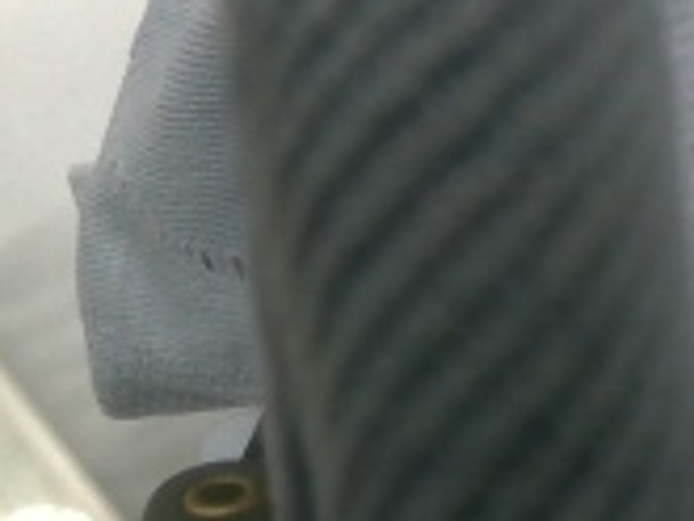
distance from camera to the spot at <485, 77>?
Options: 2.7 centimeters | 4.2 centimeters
4.2 centimeters
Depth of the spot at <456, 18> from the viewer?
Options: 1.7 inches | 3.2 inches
1.7 inches
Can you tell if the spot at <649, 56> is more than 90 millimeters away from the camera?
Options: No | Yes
No
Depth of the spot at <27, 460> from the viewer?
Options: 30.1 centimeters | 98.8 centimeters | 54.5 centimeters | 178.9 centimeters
30.1 centimeters
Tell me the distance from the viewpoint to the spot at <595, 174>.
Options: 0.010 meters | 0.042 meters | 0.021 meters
0.042 meters
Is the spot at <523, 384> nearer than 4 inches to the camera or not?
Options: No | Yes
Yes
